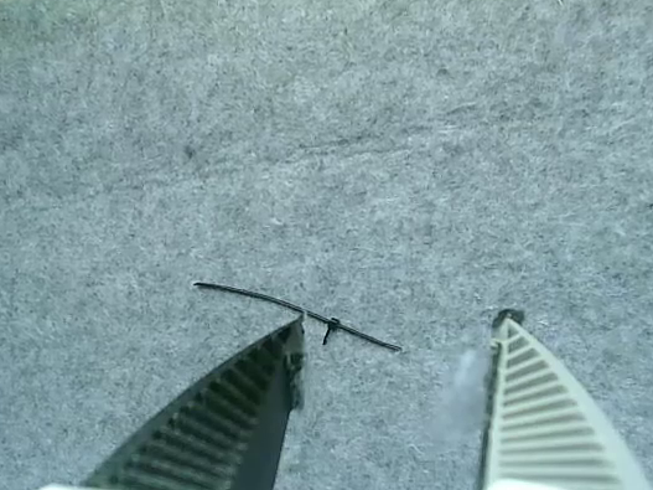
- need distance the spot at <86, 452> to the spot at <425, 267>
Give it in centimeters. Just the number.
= 22.7
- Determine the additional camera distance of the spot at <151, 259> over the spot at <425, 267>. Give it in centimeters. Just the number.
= 3.9
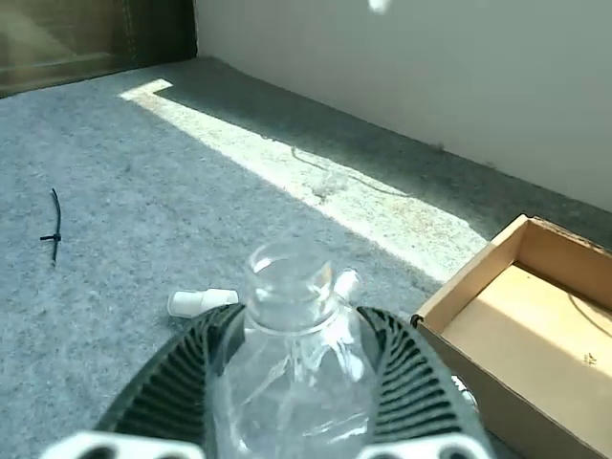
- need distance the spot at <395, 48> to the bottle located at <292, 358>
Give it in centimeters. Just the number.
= 45.6
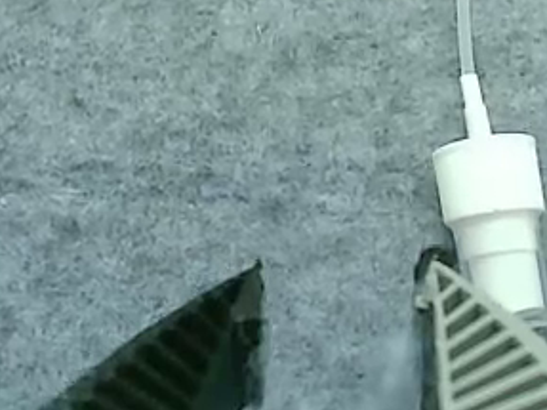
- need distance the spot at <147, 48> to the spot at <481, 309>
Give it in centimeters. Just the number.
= 13.0
